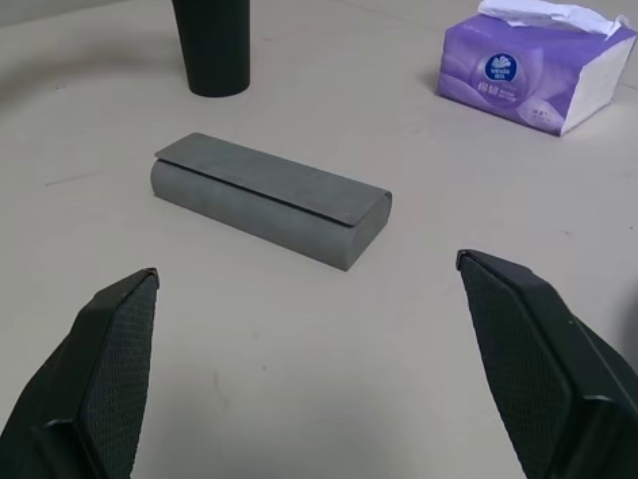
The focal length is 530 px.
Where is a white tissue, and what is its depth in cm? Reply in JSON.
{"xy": [521, 11], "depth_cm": 43.9}
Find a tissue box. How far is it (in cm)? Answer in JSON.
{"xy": [545, 79], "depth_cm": 40.8}
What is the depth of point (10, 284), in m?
0.32
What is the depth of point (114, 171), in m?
0.42
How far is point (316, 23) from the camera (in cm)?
67.0
